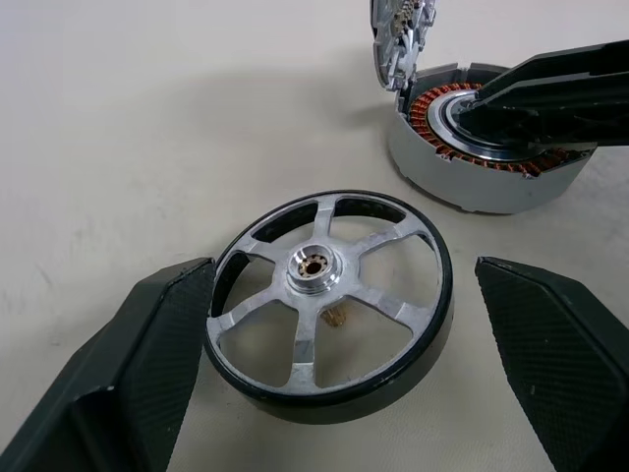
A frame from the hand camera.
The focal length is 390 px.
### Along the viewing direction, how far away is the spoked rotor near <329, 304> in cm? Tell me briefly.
It's roughly 11.9 cm from the lens.

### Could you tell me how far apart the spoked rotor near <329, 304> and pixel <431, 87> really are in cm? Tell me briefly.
Around 15.1 cm.

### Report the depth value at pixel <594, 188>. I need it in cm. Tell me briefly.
I'd estimate 18.8 cm.

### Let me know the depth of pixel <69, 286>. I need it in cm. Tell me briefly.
It's 15.6 cm away.

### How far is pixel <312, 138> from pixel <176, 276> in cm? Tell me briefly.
I get 14.9 cm.

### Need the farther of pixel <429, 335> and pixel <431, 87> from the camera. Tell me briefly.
Probably pixel <431, 87>.

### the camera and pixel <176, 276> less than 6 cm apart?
Nope.

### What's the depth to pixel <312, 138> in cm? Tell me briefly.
Looks like 21.3 cm.

